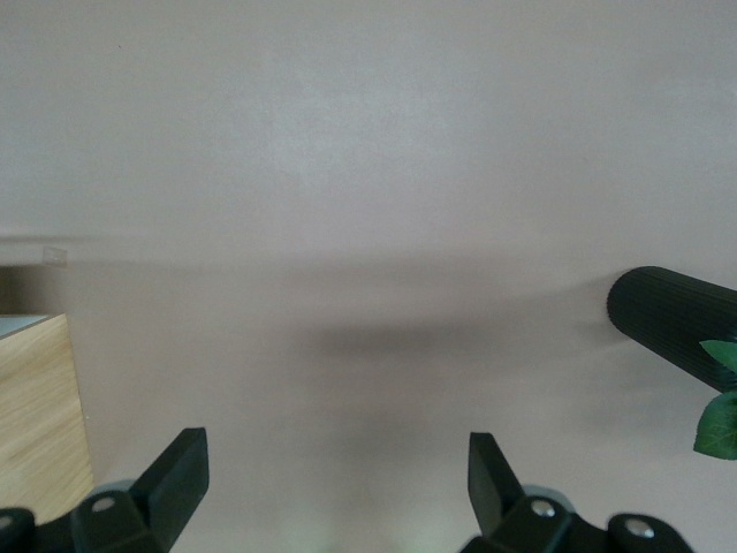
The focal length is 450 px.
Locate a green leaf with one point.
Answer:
(720,421)

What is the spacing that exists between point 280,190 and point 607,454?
55.8 centimetres

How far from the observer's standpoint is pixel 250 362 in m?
0.575

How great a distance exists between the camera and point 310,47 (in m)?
0.502

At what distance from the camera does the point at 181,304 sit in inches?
22.04

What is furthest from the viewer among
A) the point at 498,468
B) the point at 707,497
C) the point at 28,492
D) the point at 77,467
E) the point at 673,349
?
the point at 707,497

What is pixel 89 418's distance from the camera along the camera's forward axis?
591 mm

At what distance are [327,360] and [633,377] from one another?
40.4 centimetres

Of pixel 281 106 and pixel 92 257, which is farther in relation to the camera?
pixel 92 257

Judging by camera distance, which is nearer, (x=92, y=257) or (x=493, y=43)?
(x=493, y=43)

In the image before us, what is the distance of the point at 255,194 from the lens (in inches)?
21.01

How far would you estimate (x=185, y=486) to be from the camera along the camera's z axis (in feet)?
0.441

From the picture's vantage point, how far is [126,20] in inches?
19.48

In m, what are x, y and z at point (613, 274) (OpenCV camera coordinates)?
(0.304, -0.004, 0.557)

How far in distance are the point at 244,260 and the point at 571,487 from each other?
1.770 ft

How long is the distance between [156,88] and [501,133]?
404 mm

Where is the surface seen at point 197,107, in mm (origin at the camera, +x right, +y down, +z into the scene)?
(-202, -198, 514)

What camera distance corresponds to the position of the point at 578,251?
1.807ft
